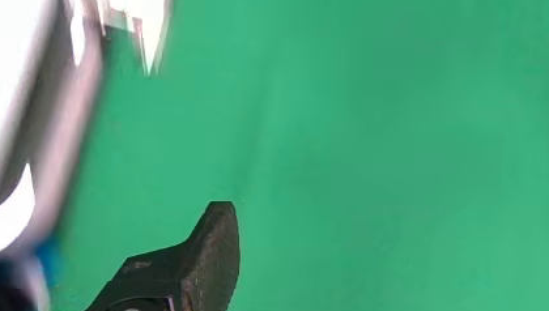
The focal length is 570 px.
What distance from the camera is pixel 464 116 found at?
0.373 metres

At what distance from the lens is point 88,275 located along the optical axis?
34.9 cm

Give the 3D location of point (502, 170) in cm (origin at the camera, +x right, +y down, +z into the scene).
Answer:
(15.4, 1.0, 36.7)

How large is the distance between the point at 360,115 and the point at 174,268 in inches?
10.61

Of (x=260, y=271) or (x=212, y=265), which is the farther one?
(x=260, y=271)

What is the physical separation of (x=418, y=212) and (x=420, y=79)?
0.297ft

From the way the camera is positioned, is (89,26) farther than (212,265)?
Yes

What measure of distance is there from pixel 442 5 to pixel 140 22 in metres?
0.198

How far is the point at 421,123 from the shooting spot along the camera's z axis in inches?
14.64

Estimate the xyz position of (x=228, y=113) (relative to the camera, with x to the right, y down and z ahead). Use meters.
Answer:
(-0.027, -0.026, 0.370)

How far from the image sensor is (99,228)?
0.355 m

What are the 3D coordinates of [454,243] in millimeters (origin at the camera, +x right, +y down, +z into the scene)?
(117, 57, 356)

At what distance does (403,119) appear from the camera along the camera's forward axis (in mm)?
372

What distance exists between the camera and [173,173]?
14.24 inches

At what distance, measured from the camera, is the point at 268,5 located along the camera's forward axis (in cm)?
38.5

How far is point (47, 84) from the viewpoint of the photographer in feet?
1.141

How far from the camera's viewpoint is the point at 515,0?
1.287ft

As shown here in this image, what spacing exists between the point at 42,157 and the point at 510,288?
291 mm

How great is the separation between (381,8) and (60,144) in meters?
0.215

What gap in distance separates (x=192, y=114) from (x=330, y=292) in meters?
0.138

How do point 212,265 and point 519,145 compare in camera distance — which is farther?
point 519,145
